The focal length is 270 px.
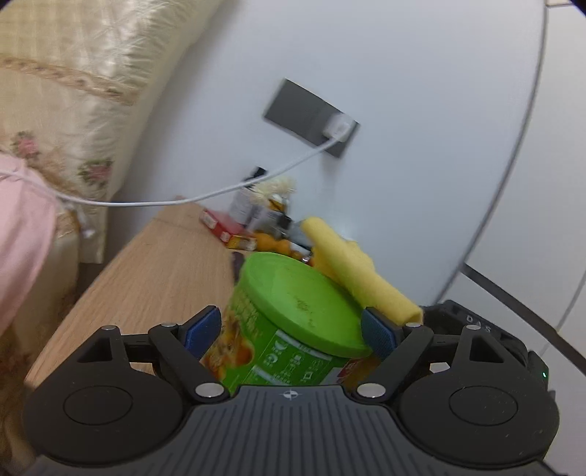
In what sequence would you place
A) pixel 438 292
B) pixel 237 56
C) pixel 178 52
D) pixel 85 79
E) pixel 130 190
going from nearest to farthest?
pixel 85 79 → pixel 178 52 → pixel 237 56 → pixel 130 190 → pixel 438 292

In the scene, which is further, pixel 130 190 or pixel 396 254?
pixel 396 254

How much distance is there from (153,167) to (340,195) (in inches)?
14.57

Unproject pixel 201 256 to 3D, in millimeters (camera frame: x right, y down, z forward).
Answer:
(-105, 13, 313)

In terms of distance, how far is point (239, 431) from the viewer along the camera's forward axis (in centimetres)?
4.6

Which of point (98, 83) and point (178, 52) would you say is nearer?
point (98, 83)

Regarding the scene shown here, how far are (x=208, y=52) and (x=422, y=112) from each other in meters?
0.46

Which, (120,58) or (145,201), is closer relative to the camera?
(120,58)

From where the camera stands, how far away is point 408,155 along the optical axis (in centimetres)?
53.1

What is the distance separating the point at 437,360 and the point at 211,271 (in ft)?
0.82

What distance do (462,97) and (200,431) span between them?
29.26 inches

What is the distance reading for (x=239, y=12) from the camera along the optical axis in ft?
1.20

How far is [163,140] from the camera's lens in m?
0.44

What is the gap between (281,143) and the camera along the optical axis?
482 mm

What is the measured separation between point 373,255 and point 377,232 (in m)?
0.06

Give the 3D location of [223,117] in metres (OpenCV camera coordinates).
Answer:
(-0.119, -0.229, 0.444)

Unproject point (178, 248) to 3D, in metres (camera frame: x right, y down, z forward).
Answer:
(-0.129, 0.004, 0.298)

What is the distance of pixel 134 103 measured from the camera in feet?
1.02

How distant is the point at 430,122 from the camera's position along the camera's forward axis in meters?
0.51

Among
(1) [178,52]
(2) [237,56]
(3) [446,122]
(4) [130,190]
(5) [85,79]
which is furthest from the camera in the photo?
(3) [446,122]

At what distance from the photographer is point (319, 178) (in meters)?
0.52

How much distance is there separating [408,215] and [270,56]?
44.7 centimetres

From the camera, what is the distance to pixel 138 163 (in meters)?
0.44
